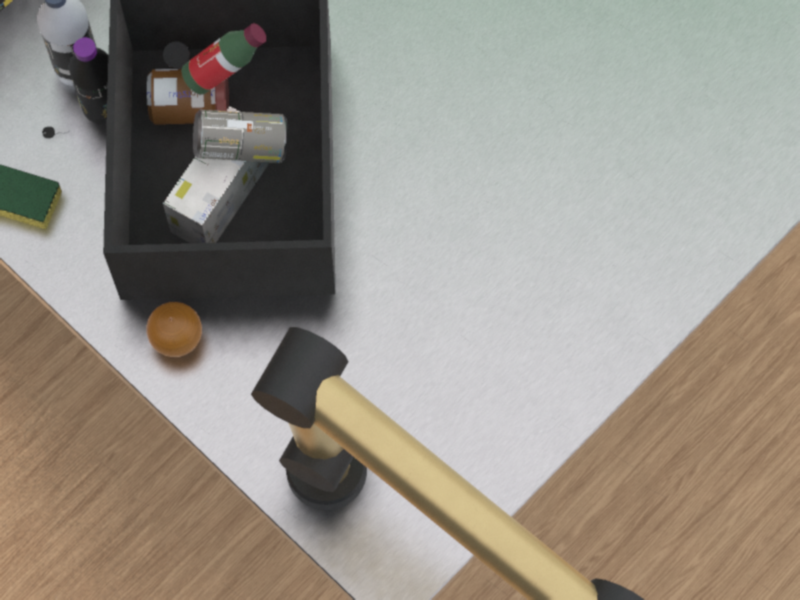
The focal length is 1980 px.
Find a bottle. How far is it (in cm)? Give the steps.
Location: (90, 79)
Endpoints: (72, 81), (107, 81)
Apparent size = 107 − 72 = 35 px
Actual size ≈ 4.8 cm
Distance from the camera = focal length × actual size ÷ apparent size = 1980 × 4.8 ÷ 35 = 271.5 cm
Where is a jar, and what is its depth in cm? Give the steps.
Location: (180, 98)
Endpoints: (147, 97), (228, 97)
Apparent size = 228 − 147 = 81 px
Actual size ≈ 11.4 cm
Distance from the camera = focal length × actual size ÷ apparent size = 1980 × 11.4 ÷ 81 = 278.7 cm
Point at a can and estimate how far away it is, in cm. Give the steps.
Location: (240, 136)
Endpoints: (193, 133), (287, 138)
Apparent size = √((287 − 193)² + (138 − 133)²) = 94 px
Actual size ≈ 12.7 cm
Distance from the camera = focal length × actual size ÷ apparent size = 1980 × 12.7 ÷ 94 = 267.5 cm
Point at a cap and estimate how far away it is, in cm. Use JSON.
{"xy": [176, 55], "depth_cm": 278.8}
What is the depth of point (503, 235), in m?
2.786
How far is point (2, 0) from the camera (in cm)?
320.4
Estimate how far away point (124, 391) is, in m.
3.531
